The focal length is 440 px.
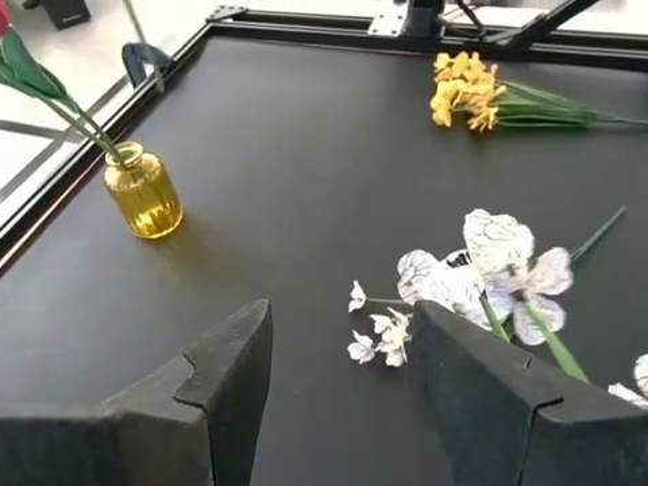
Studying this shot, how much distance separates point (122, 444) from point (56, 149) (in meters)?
2.478

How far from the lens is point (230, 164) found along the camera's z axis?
0.545 m

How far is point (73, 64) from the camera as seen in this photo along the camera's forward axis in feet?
8.538

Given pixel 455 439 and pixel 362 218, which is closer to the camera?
pixel 455 439

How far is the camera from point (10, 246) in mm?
471

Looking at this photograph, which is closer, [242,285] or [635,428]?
[635,428]

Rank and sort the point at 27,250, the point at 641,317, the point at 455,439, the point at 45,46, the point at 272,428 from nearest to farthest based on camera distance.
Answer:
1. the point at 455,439
2. the point at 272,428
3. the point at 641,317
4. the point at 27,250
5. the point at 45,46

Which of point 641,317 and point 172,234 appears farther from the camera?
point 172,234

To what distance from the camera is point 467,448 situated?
0.079 m

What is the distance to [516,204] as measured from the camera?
0.476 metres

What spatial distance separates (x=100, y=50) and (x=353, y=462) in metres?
3.101

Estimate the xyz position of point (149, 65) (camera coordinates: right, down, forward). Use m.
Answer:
(-0.281, -0.285, 0.692)

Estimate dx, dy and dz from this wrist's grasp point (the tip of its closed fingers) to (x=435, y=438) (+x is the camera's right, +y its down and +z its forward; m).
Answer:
(0.077, 0.125, 0.217)

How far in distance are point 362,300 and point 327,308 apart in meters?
0.033

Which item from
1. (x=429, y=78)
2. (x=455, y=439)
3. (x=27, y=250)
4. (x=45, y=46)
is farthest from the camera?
(x=45, y=46)

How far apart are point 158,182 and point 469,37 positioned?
20.64 inches

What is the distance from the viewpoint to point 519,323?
0.375 m

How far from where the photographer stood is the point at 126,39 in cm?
275.5

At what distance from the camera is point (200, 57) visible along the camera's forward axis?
2.395 feet

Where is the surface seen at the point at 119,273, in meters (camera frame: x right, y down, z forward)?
(-0.211, 0.031, 0.443)

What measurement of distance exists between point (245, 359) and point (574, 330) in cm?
38.4

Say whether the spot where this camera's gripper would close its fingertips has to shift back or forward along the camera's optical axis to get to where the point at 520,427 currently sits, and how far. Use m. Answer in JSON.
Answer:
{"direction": "back", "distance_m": 0.046}

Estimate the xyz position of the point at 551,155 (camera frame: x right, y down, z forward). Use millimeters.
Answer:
(267, -102, 523)

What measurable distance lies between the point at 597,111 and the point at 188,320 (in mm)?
558

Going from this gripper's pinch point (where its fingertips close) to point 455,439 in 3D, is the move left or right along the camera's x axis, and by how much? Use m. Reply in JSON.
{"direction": "right", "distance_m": 0.019}

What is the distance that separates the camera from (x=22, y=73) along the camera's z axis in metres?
0.259

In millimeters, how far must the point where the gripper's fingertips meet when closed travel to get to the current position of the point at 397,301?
302
